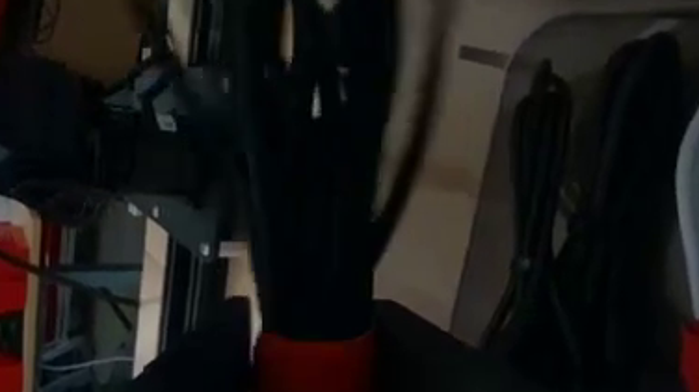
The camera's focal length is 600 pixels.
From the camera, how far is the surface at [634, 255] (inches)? Approx. 6.8 in.
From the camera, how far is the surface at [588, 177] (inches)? Approx. 7.0 in.
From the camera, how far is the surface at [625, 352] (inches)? Approx. 6.8 in.
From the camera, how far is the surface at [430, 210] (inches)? Approx. 10.3 in.
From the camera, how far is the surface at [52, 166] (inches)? Approx. 12.4 in.
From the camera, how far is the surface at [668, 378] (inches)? Approx. 6.7 in.
